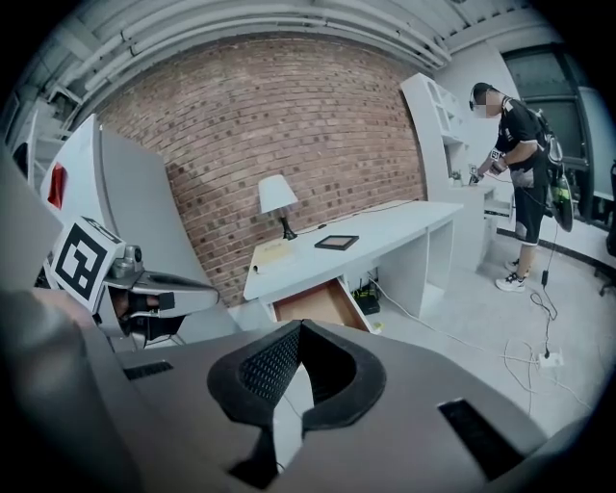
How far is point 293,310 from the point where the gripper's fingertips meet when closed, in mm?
543

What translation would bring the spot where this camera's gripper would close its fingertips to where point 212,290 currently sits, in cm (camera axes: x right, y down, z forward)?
(-11.5, 0.3, 5.7)

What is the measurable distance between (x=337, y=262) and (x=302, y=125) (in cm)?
94.9

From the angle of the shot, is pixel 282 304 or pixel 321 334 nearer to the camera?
pixel 321 334

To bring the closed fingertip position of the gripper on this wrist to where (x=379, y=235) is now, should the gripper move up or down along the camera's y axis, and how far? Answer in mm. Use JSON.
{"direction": "up", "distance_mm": 98}

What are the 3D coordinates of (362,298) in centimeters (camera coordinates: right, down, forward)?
(46.3, 43.3, 114.2)

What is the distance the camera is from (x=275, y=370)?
75 millimetres

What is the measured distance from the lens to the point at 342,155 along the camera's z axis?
0.945 metres

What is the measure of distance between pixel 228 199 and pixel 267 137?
46.8 centimetres

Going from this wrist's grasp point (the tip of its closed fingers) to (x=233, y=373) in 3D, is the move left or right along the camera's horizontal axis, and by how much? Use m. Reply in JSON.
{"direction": "left", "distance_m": 0.026}

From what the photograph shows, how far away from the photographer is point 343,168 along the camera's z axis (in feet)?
3.196

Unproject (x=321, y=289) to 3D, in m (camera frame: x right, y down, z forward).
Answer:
(0.068, 0.198, 0.655)

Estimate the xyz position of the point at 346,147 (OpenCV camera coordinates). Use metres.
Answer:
(0.286, -0.731, 0.936)

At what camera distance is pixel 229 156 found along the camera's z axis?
74.8 centimetres

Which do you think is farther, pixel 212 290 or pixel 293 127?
pixel 293 127

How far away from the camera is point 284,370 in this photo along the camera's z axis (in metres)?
0.082

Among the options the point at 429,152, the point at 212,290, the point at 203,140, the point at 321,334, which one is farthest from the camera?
the point at 429,152

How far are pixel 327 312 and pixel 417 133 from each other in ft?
5.733

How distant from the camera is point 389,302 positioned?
3.436 ft

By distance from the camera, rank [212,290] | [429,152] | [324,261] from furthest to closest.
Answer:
[429,152] > [324,261] > [212,290]

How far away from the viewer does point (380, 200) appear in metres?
1.132

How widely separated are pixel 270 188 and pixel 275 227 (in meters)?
0.304

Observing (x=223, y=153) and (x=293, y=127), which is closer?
(x=223, y=153)

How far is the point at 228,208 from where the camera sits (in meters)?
0.830

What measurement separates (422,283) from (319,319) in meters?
0.662

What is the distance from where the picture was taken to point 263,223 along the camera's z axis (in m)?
0.919

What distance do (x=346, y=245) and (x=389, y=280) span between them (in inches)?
29.57
